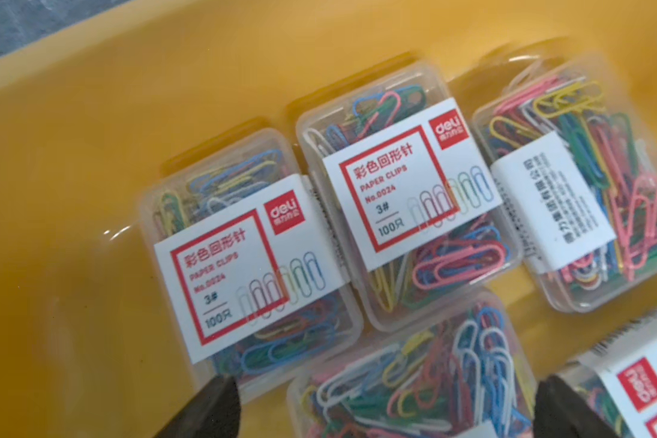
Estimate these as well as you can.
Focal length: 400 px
(1) Robot, is the shallow yellow plastic tray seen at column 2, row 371 under 20 centimetres from your finger tips?
Options: No | Yes
Solution: Yes
